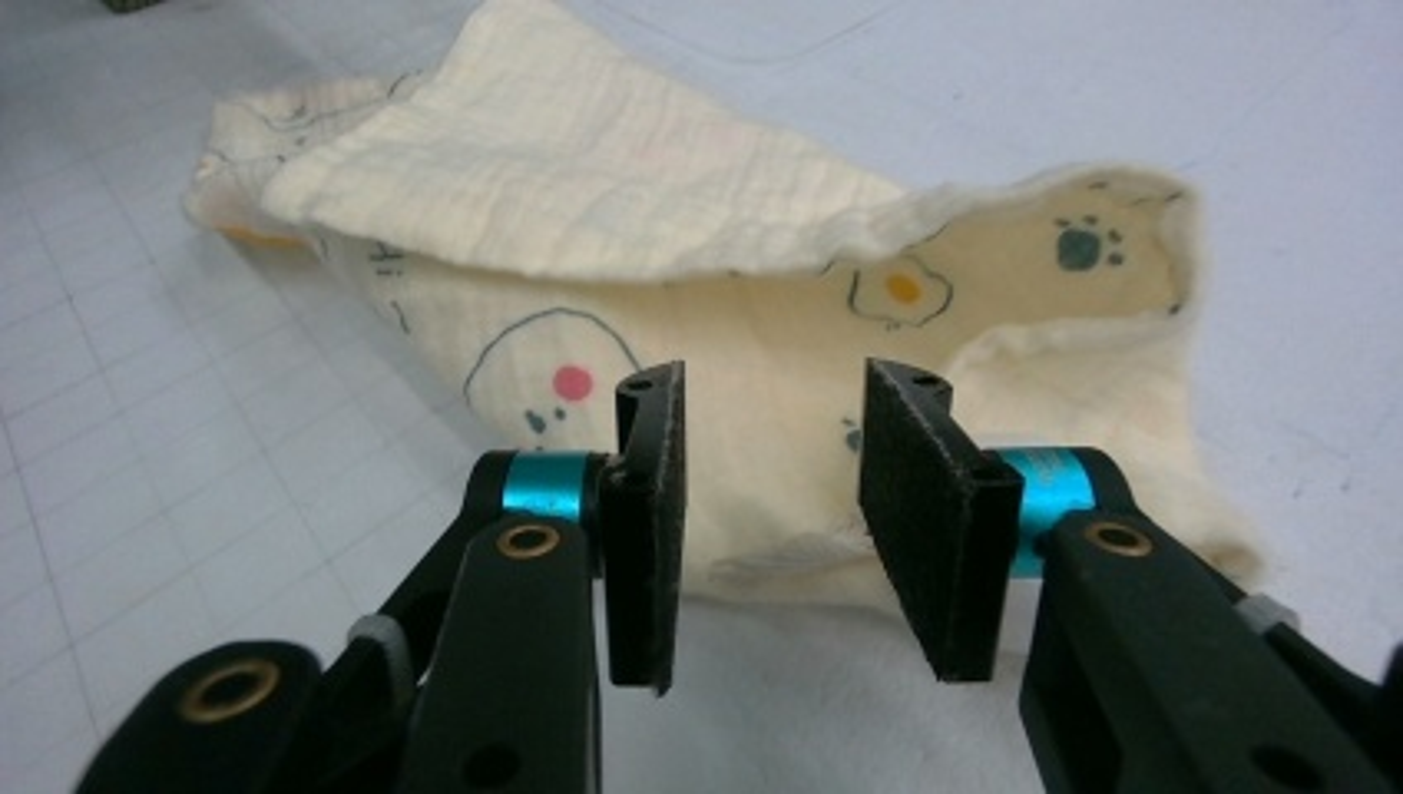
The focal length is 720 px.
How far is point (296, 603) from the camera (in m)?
0.149
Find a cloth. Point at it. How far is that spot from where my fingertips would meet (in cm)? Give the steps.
Where the fingertips would meet: pixel (757, 450), depth ≈ 11.2 cm
Cloth: pixel (587, 229), depth ≈ 18.8 cm
Forward = object depth − fingertip depth = 18.8 − 11.2 = 7.6 cm
Right of the fingertips ≈ -3.8 cm
Down from the fingertips ≈ -5.2 cm
Distance = √(forward² + right² + down²) = √(7.6² + (-3.8)² + (-5.2)²) = 10.0 cm
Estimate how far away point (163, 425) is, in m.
0.182
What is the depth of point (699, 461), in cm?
15.4
